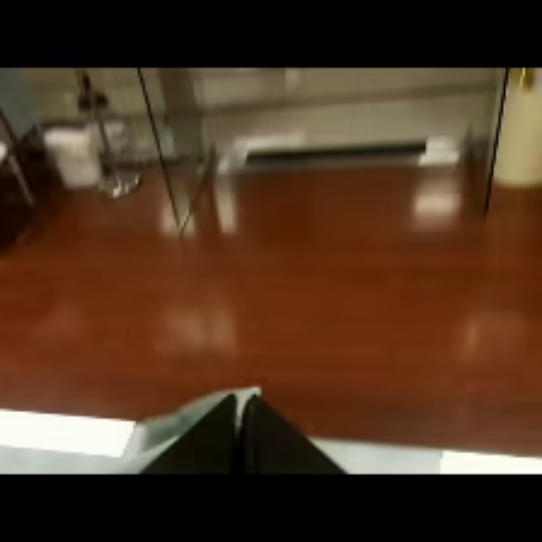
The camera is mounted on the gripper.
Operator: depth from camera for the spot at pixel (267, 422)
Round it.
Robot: 0.17 m
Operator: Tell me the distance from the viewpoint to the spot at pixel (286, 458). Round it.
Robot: 0.14 m
